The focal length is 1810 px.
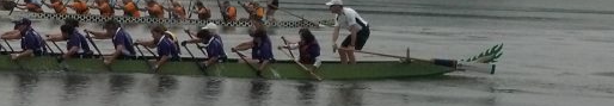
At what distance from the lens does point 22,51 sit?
90.0 feet

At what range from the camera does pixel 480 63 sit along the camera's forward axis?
28.9m

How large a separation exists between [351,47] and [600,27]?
1268 inches

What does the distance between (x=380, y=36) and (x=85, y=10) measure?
760cm

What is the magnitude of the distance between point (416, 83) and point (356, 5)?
156 feet

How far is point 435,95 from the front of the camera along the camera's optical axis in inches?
1050

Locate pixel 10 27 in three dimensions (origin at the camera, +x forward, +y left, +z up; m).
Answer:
(44.25, 7.30, 0.61)

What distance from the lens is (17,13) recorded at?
48.3 meters

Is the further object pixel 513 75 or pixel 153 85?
pixel 513 75

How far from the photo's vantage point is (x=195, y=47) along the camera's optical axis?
37007 millimetres

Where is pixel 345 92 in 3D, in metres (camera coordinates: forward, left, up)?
(26.69, -0.56, -0.58)

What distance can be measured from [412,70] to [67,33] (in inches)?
215

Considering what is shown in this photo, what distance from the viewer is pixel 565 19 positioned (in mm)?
66346

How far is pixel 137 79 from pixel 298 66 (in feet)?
8.07

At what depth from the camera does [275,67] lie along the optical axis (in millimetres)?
27568

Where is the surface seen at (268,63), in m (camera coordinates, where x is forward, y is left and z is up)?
(27.43, 0.59, -0.16)

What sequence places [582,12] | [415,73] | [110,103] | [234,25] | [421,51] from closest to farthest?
[110,103], [415,73], [421,51], [234,25], [582,12]

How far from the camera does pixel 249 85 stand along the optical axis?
27.0 metres

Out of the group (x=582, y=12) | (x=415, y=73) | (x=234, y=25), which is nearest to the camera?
(x=415, y=73)

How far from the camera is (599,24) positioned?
62.7 m

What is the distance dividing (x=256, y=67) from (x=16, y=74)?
11.9ft

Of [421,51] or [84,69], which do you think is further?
[421,51]

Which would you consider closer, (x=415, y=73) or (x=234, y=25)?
(x=415, y=73)
